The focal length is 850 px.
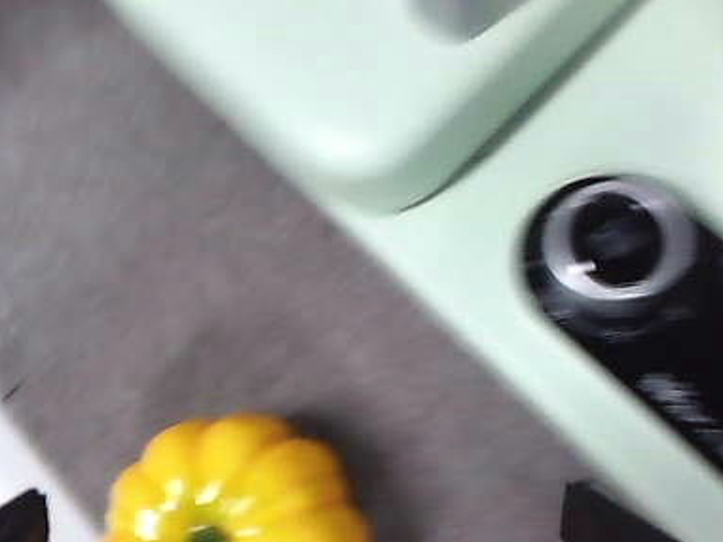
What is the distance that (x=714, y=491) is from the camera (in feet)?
0.72

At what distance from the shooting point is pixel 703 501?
0.22 m

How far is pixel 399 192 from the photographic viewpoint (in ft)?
0.80

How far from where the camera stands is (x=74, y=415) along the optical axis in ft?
1.06

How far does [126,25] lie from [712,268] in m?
0.26

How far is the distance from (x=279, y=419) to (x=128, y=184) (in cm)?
11.7

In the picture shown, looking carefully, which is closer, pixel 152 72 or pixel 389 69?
pixel 389 69

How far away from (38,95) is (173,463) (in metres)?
0.19

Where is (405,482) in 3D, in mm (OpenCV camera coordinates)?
(15, 72, 290)

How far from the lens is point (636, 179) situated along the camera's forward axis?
0.25 metres

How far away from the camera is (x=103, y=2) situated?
37.1cm

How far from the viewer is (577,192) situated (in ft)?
0.76

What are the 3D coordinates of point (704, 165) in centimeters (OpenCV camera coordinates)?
(9.3, -2.9, 24.4)

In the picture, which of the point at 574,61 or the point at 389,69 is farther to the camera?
the point at 574,61

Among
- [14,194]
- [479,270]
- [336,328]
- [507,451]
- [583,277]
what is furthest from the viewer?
[14,194]

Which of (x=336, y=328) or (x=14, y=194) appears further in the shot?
(x=14, y=194)

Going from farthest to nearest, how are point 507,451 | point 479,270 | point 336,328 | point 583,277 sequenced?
1. point 336,328
2. point 507,451
3. point 479,270
4. point 583,277

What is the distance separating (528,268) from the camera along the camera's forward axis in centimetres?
24.1

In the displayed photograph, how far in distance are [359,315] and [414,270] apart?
61 mm

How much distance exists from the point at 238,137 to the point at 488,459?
157mm

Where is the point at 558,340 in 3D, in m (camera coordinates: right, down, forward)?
(0.054, 0.019, 0.237)

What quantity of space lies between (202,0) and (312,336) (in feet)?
0.40

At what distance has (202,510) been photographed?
0.25 m
